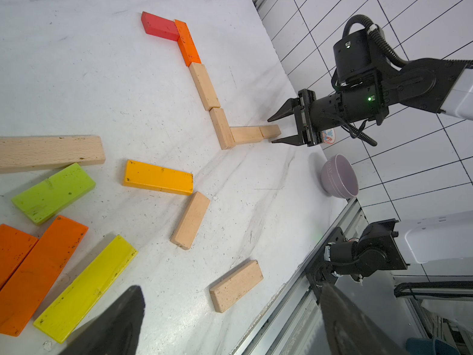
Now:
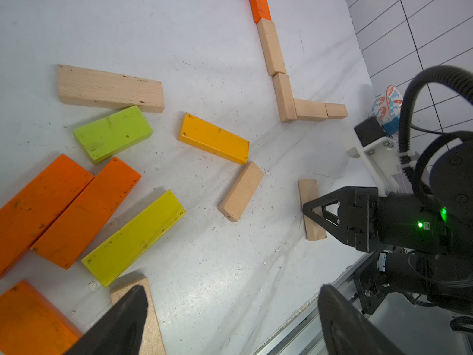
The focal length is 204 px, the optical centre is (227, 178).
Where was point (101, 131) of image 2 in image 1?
[42, 194]
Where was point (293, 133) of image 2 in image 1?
[234, 157]
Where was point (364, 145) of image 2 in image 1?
moved
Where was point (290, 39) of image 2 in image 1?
[221, 75]
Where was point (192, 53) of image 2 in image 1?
[129, 103]
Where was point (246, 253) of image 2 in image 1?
[202, 275]
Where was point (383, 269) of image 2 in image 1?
[329, 259]
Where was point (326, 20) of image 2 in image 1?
[252, 54]
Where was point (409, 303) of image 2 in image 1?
[357, 283]
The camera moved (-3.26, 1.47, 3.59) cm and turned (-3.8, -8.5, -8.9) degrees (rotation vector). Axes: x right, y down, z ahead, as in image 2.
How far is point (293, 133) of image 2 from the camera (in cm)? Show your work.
Match in image 1: (234, 157)
Lens distortion: small
With the camera's turn undone = (234, 157) rotated by (3.8, 8.5, 8.9) degrees = (269, 147)
Parallax in x = 269 - 293 = -24 px
Pixels from centre = 269 - 227 = 42 px
Depth = (focal length * move right - pixels from centre * move ahead) / parallax = (204 * (-3.26) - 42 * 3.59) / (-24) = (-665.04 - 150.78) / (-24) = -815.82 / (-24) = 34.0 cm
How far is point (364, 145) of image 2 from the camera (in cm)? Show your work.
Match in image 1: it moved, so can't triangulate
Estimated depth ≈ 24.6 cm
